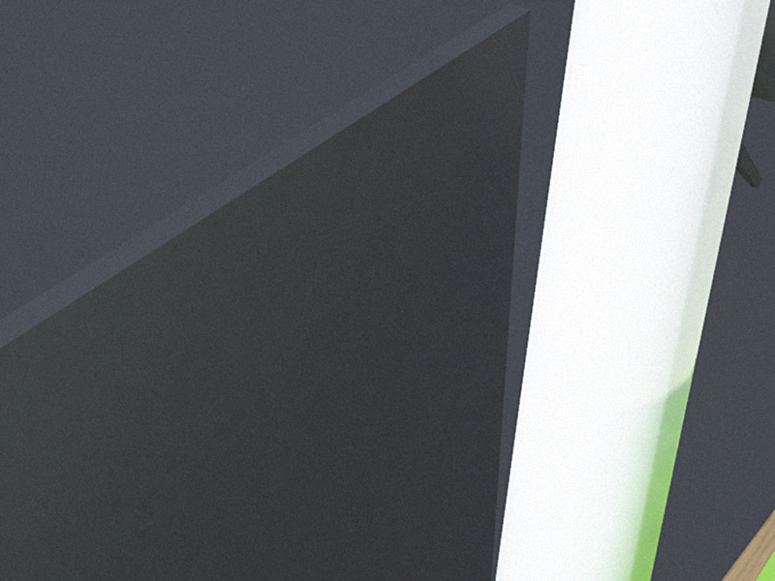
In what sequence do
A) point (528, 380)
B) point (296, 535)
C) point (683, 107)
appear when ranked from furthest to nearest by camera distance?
point (296, 535) → point (528, 380) → point (683, 107)

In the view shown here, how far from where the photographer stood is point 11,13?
3.011m

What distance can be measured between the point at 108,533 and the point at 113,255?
197mm

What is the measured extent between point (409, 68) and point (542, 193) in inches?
56.08

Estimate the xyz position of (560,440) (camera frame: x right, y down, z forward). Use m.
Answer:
(0.050, 0.043, 0.403)

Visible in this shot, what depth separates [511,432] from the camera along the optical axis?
194.9 cm

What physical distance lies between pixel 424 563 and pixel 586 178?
3.407 feet

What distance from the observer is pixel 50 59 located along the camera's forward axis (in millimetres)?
2840

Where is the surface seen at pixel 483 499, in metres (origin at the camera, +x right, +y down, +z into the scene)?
(0.098, 0.212, 1.422)

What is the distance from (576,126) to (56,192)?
2.173 metres

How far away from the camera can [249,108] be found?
2.679 meters

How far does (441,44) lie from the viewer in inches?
114.11

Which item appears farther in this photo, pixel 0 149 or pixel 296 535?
pixel 0 149

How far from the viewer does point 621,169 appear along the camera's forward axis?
359 mm

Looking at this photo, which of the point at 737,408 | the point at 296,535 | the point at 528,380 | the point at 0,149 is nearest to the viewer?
the point at 528,380

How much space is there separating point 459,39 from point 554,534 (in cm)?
71.3

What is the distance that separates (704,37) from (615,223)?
0.177 feet

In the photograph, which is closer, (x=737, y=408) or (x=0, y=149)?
(x=737, y=408)

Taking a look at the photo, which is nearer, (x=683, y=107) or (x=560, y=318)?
(x=683, y=107)

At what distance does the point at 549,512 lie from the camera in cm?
41.5

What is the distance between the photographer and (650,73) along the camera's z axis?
1.130 ft

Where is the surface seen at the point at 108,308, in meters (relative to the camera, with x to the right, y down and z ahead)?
(-0.167, 0.011, 0.837)

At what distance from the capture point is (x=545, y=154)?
2.546 meters
